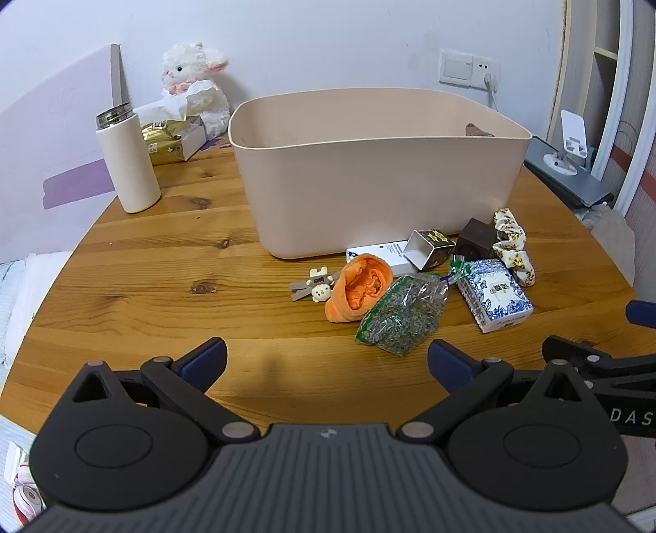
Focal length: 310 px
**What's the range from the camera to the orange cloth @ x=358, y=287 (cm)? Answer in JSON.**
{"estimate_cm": 23.0}

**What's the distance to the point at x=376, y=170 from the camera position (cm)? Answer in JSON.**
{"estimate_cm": 21.9}

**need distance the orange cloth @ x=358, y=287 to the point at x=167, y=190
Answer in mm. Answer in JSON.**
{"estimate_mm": 354}

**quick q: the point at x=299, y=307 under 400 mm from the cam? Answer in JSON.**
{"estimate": true}

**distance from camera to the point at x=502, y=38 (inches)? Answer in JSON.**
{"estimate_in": 20.3}

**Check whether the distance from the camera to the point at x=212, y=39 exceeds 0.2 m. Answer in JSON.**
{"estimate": true}

